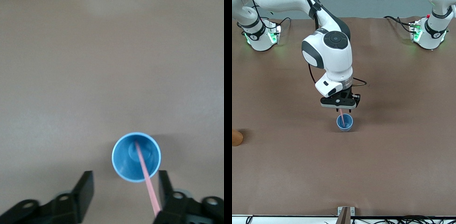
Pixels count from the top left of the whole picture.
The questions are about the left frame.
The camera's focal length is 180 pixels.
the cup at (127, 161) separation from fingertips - 19.2 centimeters
